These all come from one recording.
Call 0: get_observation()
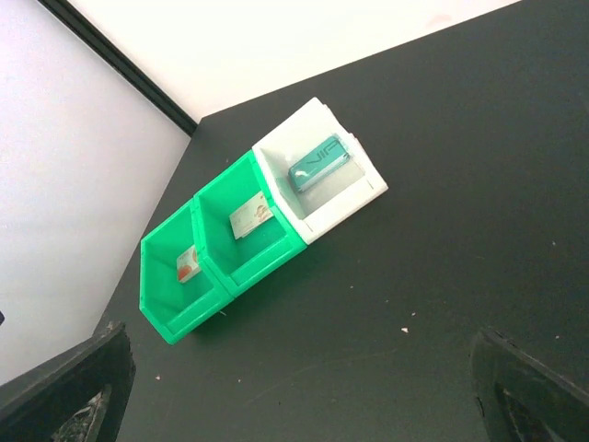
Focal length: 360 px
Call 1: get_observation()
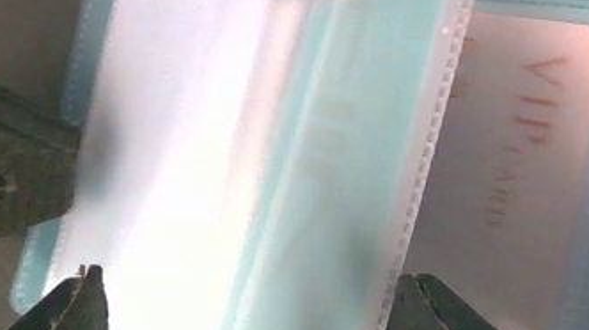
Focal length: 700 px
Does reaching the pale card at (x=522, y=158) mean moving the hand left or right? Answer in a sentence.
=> From the hand's current position, the pale card at (x=522, y=158) is to the right.
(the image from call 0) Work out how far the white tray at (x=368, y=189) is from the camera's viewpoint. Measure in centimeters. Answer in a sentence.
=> The camera is separated from the white tray at (x=368, y=189) by 42.3 cm.
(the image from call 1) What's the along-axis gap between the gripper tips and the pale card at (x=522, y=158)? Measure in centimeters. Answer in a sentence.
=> Ignoring sideways offset, the pale card at (x=522, y=158) is ahead of the fingertips along the gripper's axis by 2.8 cm.
